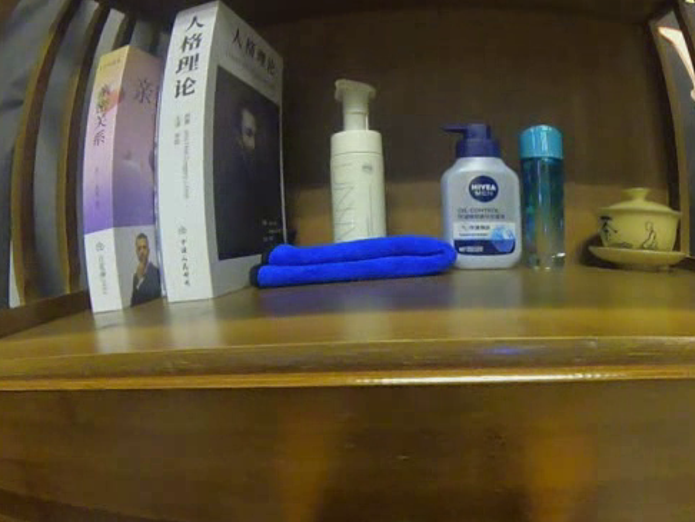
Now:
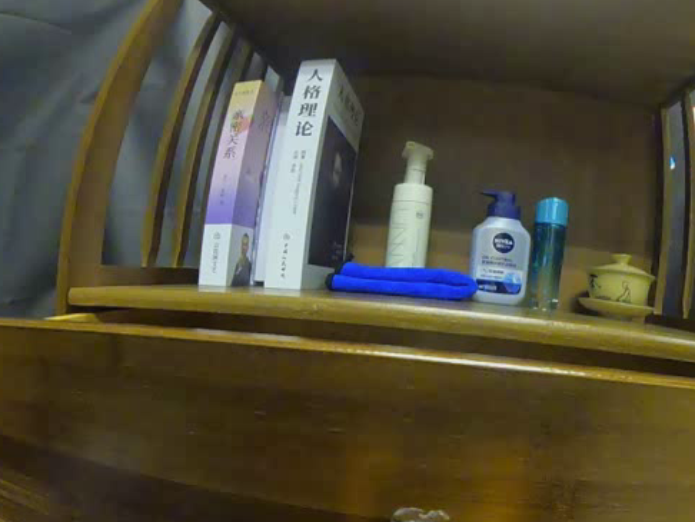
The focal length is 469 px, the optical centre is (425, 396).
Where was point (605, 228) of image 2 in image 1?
[609, 156]
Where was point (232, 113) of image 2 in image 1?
[98, 91]
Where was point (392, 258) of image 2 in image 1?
[340, 228]
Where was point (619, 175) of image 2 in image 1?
[611, 95]
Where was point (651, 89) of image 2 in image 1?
[634, 0]
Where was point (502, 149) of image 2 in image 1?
[463, 77]
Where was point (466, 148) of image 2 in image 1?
[418, 78]
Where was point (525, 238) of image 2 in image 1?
[511, 179]
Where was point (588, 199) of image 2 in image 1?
[582, 124]
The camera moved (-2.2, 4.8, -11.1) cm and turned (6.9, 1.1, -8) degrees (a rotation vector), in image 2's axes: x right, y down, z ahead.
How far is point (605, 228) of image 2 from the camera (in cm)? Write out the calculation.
Same point in image 1: (609, 156)
Lens distortion: too large to triangulate
Estimated depth ≈ 58.1 cm
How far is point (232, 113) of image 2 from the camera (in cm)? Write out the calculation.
Same point in image 1: (98, 91)
Lens distortion: too large to triangulate
Estimated depth ≈ 33.6 cm
